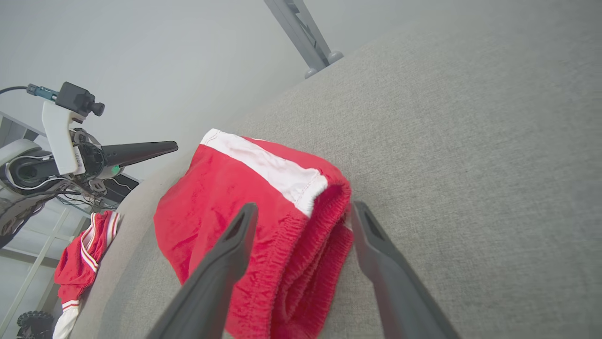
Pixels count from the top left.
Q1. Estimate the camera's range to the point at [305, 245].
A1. Roughly 5.3 inches from the viewpoint.

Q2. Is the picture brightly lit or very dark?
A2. It is fairly bright, with soft, even light and a slightly washed-out look.

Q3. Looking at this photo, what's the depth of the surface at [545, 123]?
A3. Looks like 5.2 inches.

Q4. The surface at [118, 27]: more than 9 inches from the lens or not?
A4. yes

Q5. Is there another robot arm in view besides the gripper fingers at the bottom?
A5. Yes, on the left side.

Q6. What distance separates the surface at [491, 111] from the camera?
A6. Its depth is about 6.2 inches.

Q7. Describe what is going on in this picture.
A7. A folded red cloth item with a white band lies on a plain grey surface, with two dark gripper fingers reaching in from the bottom edge. On the left, another robot arm with a dark gripper and a small camera extends over the surface. More red and white fabric hangs or lies near the lower left edge.

